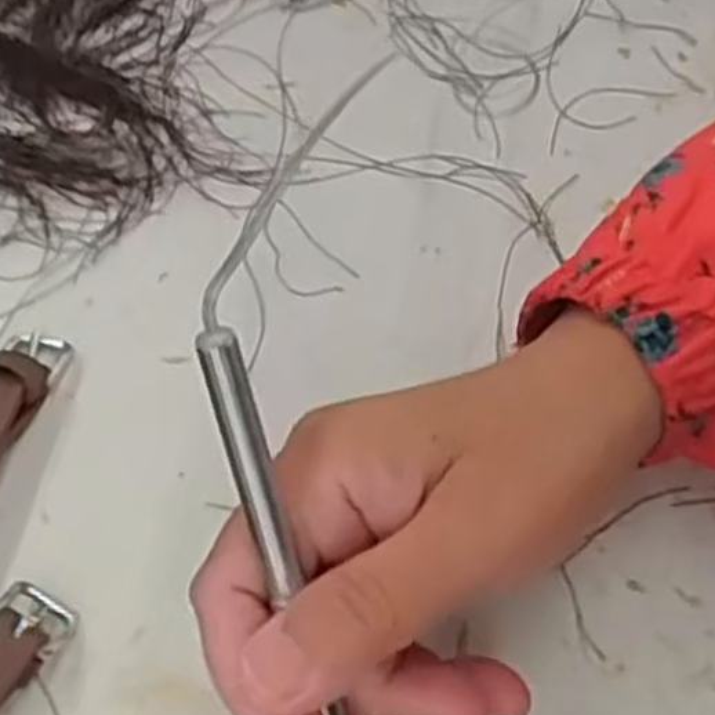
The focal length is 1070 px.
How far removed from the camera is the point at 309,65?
413mm

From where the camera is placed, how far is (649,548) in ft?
1.076

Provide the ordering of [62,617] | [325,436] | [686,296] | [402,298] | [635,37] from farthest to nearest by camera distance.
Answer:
[635,37], [402,298], [62,617], [686,296], [325,436]

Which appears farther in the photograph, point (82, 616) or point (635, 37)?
point (635, 37)

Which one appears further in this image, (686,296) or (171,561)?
(171,561)

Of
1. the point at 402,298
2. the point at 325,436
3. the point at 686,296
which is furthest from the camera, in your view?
the point at 402,298

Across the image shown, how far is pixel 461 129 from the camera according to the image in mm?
398

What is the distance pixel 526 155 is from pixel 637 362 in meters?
0.145

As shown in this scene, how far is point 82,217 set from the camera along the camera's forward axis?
0.386 meters

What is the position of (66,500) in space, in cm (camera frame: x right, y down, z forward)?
(-8.9, 4.3, 34.0)

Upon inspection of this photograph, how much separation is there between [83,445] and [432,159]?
0.526 ft

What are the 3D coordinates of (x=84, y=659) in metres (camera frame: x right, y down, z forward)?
(-0.077, 0.085, 0.318)

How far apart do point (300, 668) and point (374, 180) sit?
0.210 metres

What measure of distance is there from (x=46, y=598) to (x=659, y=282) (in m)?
0.196

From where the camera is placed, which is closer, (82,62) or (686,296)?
(686,296)

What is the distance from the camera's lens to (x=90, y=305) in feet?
1.225

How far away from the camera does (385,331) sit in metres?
0.371

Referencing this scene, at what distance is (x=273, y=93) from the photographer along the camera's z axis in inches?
16.02

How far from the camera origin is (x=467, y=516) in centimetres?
24.0

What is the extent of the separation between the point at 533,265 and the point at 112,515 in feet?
0.537

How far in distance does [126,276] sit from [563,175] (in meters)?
0.163

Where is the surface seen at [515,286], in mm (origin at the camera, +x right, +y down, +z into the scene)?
(55, -25, 373)

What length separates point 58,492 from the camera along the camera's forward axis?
341 mm
